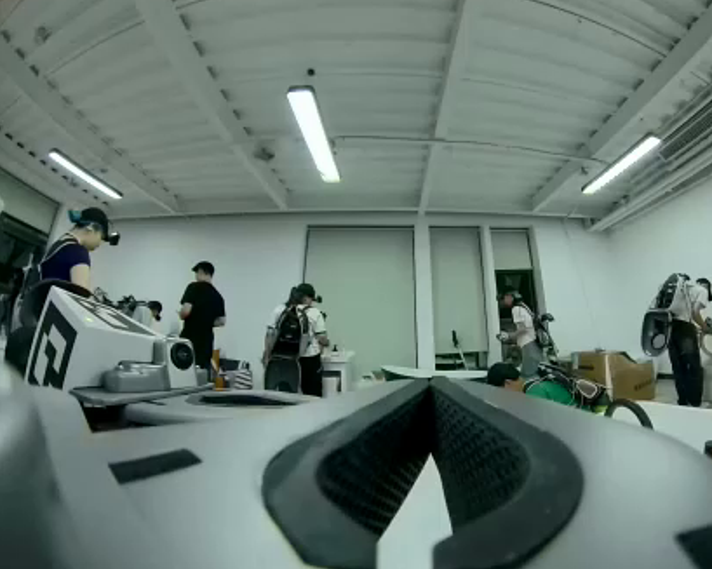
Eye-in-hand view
Prompt: Depth estimate for the faucet seen at x=631, y=409, please. Reply in plain English.
Response: 1.3ft from the camera.

Prompt: Looking at this photo, what's the depth of point x=232, y=362? Reply in plain English.
Response: Maybe 12.0ft.

Prompt: Between point x=624, y=87 and point x=420, y=354, which is further from where the shot was taken? Reply in plain English.
Response: The more distant is point x=420, y=354.

Prompt: Distance, the faucet seen at x=631, y=409 to point x=260, y=33? Reply in plain English.
Response: Around 8.8ft.

Prompt: How far apart are point x=624, y=87 and point x=232, y=362 in real space, point to point? Reply in plain English.
Response: Around 17.8ft.

